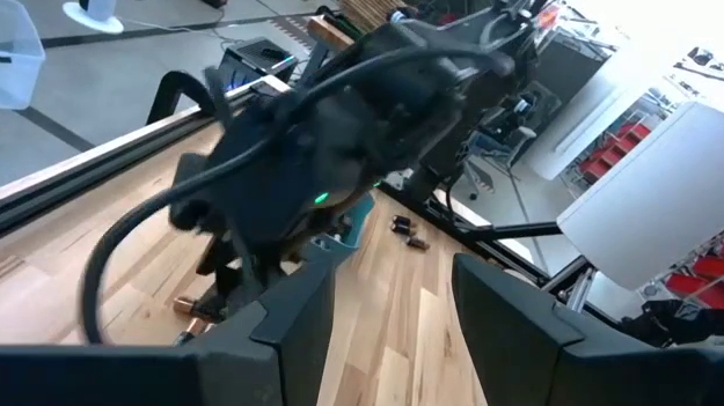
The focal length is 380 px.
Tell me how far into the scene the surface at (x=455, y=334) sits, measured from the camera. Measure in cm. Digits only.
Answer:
53.8
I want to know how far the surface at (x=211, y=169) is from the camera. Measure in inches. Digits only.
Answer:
7.8
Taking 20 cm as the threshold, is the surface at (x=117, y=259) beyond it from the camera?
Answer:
yes
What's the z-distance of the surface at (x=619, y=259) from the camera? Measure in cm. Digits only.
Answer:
53.9
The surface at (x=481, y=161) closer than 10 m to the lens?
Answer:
yes
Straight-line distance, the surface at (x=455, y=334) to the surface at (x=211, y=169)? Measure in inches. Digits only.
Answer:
17.9
